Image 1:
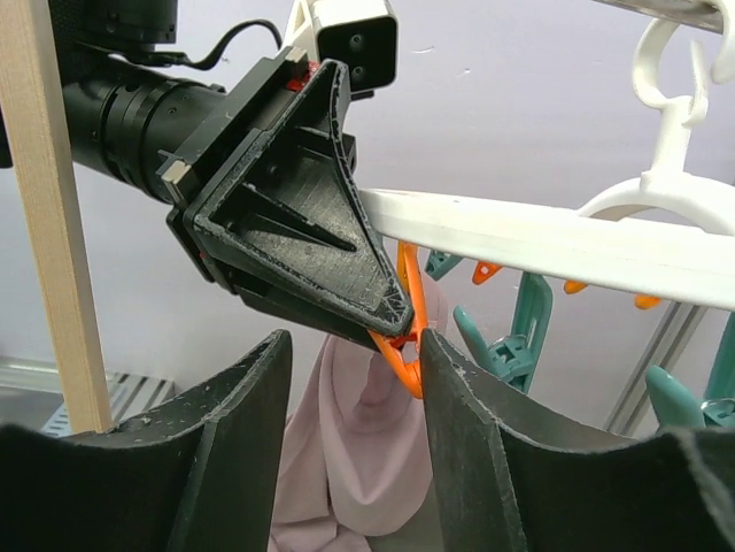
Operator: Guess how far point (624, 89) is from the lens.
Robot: 50.5cm.
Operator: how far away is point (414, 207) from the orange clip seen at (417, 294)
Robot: 3.2cm.
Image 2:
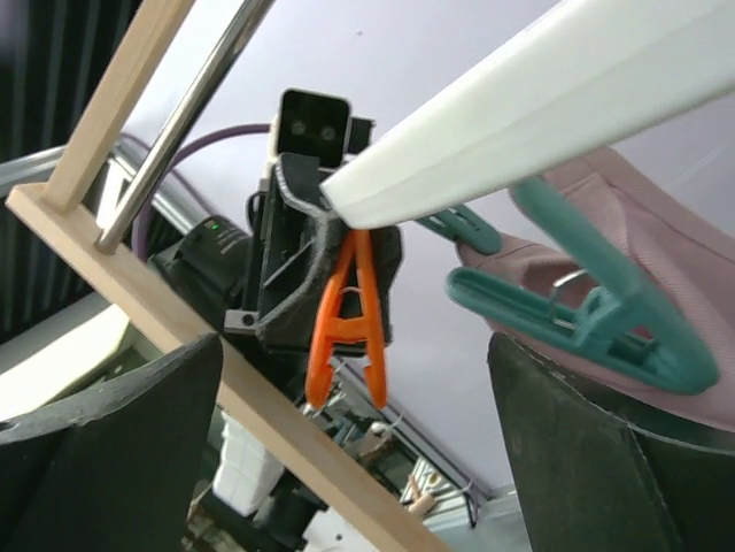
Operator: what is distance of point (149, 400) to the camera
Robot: 9.5cm.
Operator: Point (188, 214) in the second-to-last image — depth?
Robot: 15.6cm.
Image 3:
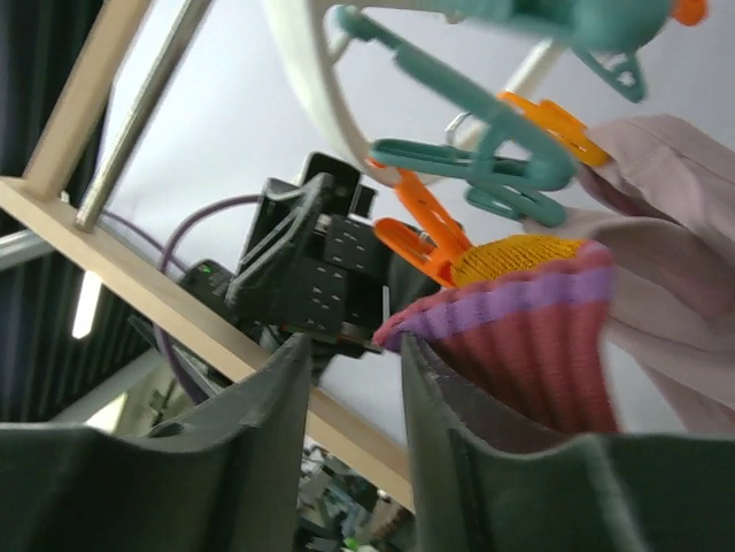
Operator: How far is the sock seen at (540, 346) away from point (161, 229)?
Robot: 74.4cm.
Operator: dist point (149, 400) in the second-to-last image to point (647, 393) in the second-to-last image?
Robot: 13.2cm.
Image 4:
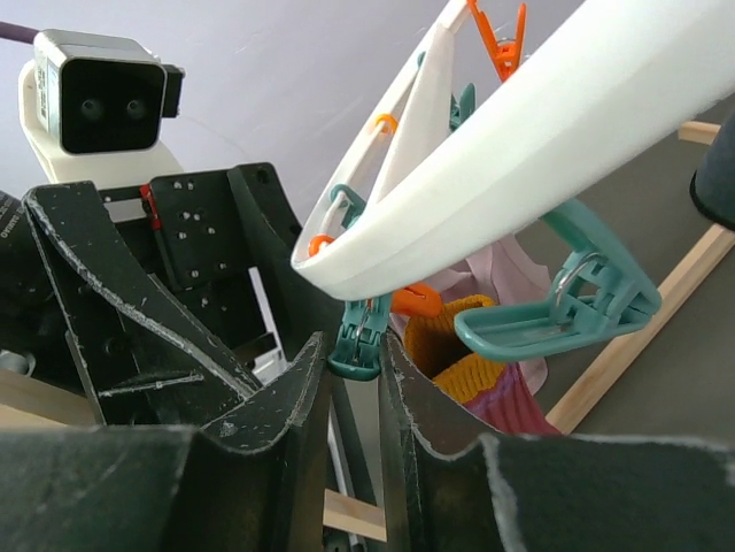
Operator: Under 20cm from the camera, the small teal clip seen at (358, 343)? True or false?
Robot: True.
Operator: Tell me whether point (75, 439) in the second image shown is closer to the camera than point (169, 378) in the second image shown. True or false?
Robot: True.
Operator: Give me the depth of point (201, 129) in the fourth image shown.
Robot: 53.9cm.
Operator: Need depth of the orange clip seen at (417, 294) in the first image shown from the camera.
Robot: 16.5cm.
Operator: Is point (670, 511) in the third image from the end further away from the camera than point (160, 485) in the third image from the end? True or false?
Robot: False.
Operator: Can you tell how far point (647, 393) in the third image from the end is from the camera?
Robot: 12.9cm.
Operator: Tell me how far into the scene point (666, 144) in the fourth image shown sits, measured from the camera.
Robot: 61.5cm.
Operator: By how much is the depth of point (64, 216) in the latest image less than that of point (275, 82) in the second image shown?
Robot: 43.1cm.
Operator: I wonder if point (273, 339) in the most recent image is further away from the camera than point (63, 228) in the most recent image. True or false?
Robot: True.
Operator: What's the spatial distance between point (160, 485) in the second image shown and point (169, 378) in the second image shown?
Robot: 2.4cm.
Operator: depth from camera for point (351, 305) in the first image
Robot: 15.6cm.
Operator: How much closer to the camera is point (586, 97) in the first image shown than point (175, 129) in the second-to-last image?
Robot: 15.2cm.
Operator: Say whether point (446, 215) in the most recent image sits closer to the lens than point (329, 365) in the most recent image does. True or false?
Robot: True.
